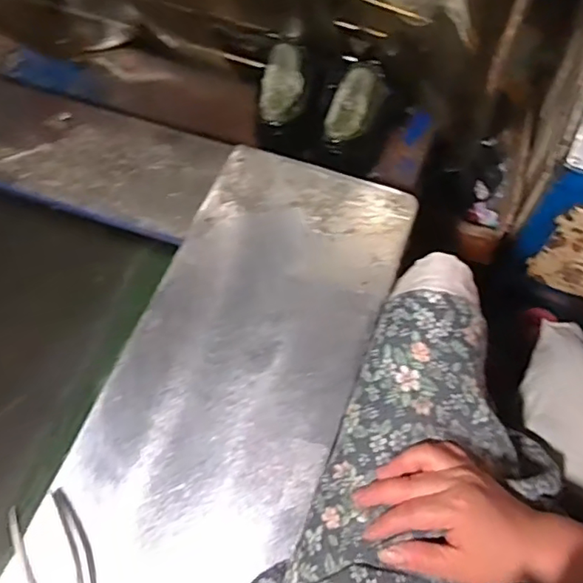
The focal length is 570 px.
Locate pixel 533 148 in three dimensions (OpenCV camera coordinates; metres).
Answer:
(0.487, -0.288, 1.042)

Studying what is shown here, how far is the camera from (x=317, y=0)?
0.63 metres

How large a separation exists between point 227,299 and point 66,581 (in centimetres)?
26.4

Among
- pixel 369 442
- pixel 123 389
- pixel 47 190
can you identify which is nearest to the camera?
pixel 369 442

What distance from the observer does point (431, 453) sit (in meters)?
0.48

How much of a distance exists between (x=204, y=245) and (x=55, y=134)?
25.3cm

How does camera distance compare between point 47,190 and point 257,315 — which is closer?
point 257,315

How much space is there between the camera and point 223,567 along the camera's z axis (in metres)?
0.53

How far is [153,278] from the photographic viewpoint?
24.75 inches

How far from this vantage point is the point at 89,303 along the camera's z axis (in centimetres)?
63.3

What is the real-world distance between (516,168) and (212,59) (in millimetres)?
620

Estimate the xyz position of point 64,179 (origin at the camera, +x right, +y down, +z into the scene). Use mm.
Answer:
(-244, -132, 689)

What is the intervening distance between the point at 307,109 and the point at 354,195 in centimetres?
14.8

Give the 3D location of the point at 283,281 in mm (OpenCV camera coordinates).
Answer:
(-1, -15, 599)

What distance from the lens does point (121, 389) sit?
578 mm

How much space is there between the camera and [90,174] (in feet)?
2.26

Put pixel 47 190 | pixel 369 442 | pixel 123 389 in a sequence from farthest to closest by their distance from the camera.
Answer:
1. pixel 47 190
2. pixel 123 389
3. pixel 369 442

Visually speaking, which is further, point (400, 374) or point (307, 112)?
point (307, 112)

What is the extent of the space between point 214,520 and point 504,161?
0.87 m

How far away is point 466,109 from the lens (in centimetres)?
69.8

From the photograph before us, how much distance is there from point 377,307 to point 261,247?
0.457 feet

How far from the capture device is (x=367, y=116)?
66.3cm

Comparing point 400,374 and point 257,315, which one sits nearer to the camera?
point 400,374
